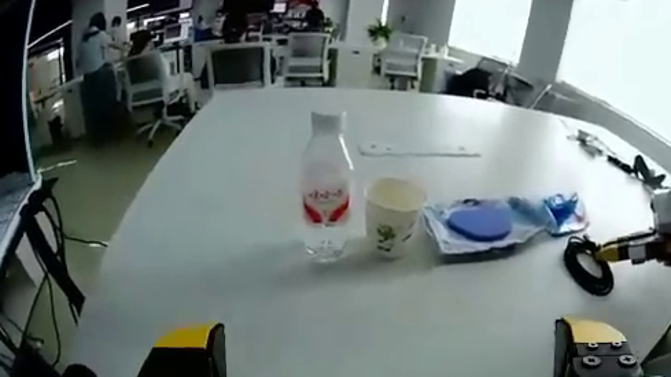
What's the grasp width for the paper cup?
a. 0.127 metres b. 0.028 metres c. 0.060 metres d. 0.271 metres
c. 0.060 metres
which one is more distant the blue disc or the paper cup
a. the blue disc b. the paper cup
a. the blue disc
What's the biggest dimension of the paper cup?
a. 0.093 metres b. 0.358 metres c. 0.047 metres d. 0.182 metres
a. 0.093 metres
